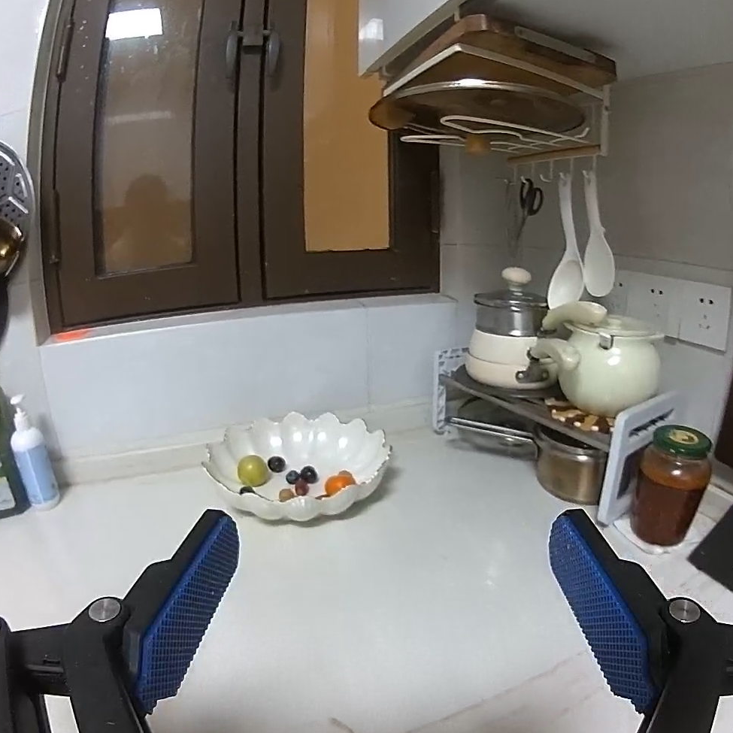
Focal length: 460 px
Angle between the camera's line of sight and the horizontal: 16 degrees
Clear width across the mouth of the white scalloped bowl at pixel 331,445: 0.264m
